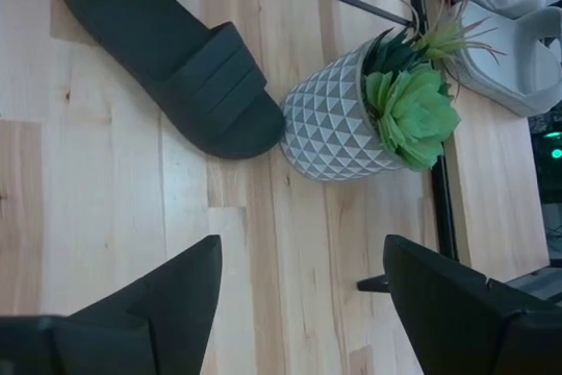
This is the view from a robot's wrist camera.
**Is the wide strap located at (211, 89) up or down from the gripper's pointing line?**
up

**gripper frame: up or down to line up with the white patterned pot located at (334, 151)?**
down

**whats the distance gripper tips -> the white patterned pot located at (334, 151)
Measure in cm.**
24

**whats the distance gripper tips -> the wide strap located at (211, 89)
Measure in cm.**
22

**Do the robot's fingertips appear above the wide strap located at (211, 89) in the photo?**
no

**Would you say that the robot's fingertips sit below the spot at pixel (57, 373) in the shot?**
no

